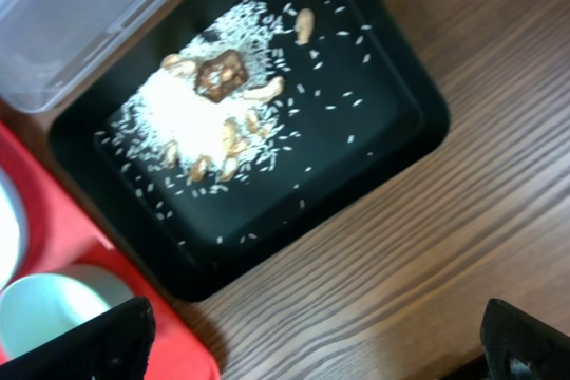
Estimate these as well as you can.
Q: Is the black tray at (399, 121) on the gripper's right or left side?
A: right
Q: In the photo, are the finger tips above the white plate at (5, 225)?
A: No.
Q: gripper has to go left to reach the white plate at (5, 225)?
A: Yes.
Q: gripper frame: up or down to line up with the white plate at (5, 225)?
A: down
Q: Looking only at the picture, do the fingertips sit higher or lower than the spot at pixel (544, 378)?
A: Higher.
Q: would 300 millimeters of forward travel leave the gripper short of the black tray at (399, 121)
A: No.
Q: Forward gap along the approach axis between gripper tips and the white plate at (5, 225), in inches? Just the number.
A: 8.2
